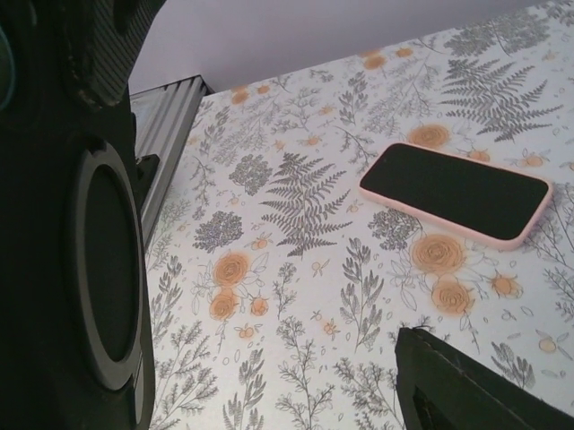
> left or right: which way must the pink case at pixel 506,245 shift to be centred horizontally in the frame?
left
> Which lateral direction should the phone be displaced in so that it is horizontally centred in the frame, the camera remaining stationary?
left
